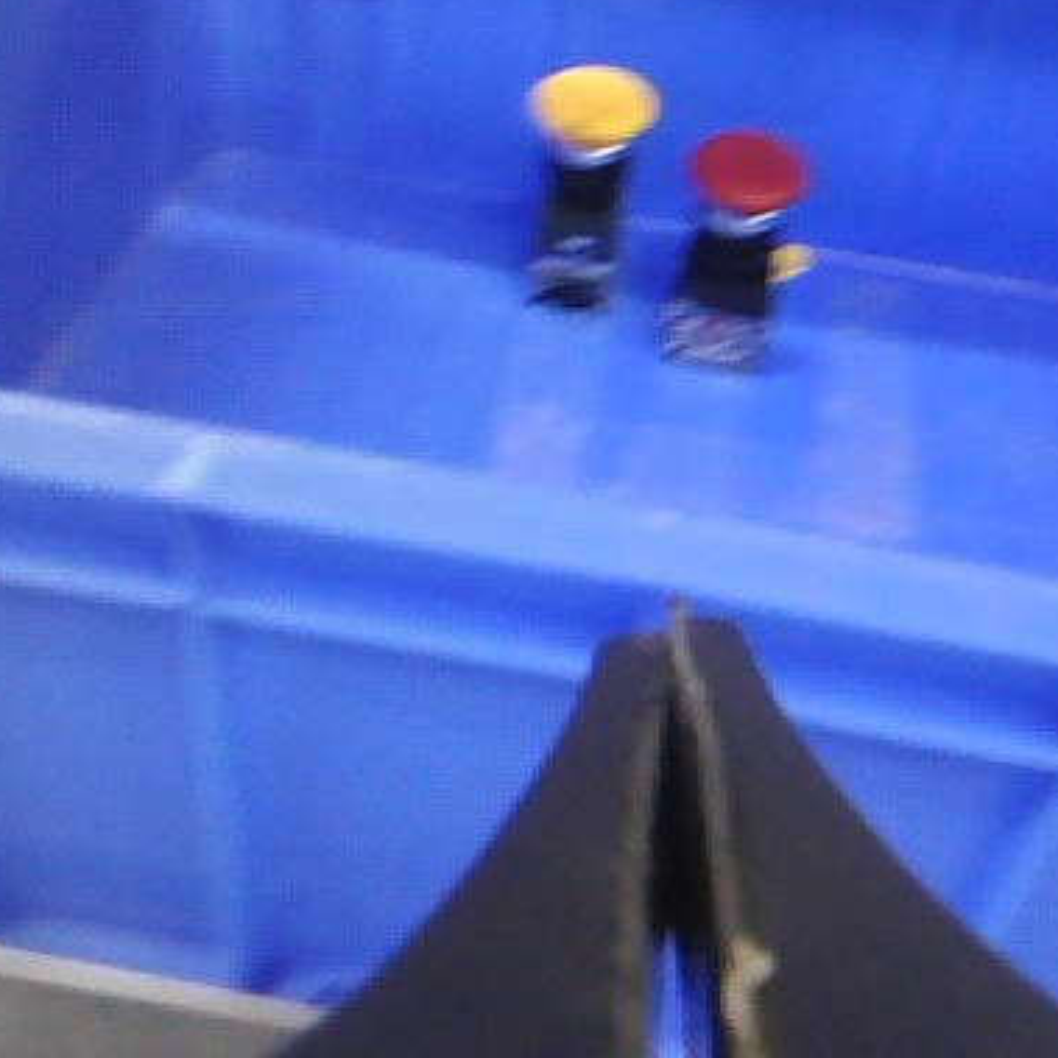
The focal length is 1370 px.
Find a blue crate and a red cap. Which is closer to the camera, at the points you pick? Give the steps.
Blue crate: at (210, 534), depth: about 20.1 cm
Red cap: at (749, 171), depth: about 43.0 cm
Compare the depths: 20.1 < 43.0
Answer: blue crate
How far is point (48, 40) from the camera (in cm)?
39.8
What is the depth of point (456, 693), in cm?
22.0
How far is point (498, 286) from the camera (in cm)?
49.4
